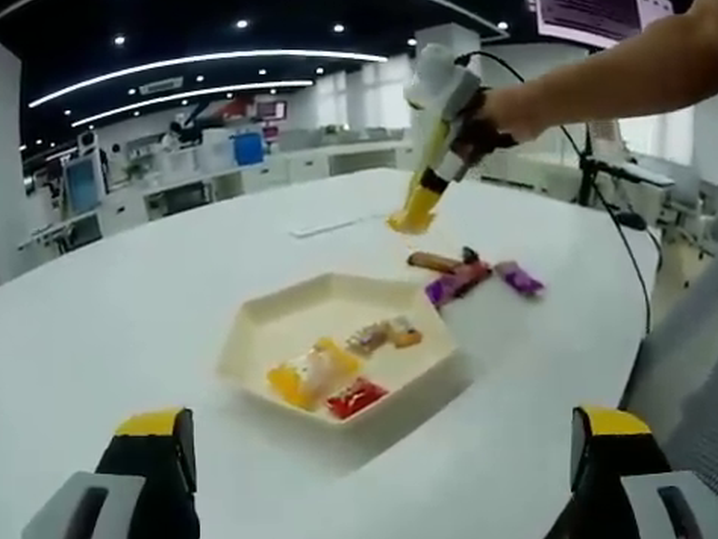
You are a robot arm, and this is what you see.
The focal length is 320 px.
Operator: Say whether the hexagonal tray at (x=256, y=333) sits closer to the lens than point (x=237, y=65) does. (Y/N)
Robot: Y
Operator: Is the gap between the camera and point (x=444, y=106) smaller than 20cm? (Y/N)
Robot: N
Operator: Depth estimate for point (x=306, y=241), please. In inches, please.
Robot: 24in
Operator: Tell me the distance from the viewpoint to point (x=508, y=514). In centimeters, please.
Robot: 14cm
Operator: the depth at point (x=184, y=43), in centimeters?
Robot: 343cm
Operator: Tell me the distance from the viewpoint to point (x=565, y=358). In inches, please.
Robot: 10in
